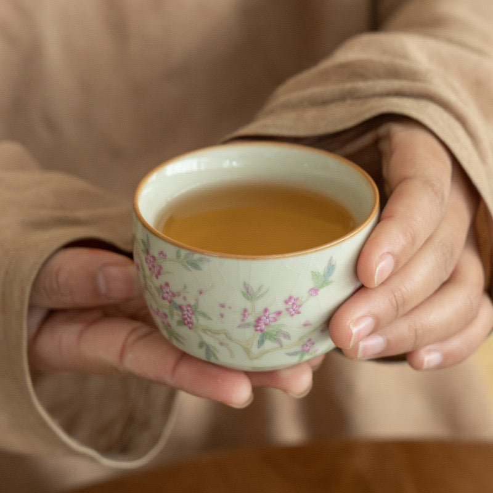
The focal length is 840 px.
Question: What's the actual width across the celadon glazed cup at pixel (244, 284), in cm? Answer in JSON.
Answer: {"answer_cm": 8.6}

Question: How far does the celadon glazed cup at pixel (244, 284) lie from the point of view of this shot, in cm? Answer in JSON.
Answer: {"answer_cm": 26.7}

